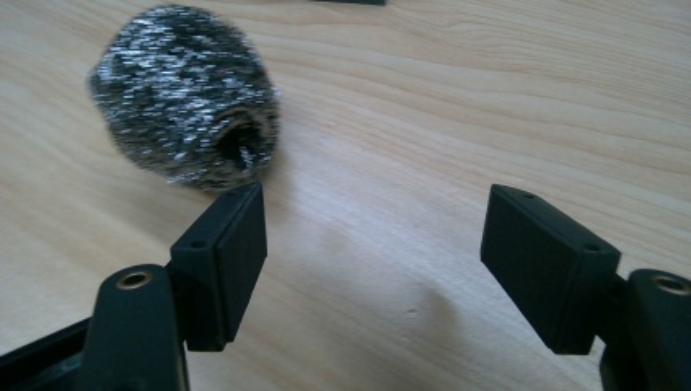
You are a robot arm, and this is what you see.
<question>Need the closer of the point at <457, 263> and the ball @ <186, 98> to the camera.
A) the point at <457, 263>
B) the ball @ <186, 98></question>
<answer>B</answer>
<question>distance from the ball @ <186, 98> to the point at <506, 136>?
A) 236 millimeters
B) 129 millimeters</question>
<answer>B</answer>
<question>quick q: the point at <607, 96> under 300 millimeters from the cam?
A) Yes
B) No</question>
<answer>A</answer>
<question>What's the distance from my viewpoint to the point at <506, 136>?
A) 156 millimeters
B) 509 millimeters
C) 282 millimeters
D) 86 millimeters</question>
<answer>A</answer>
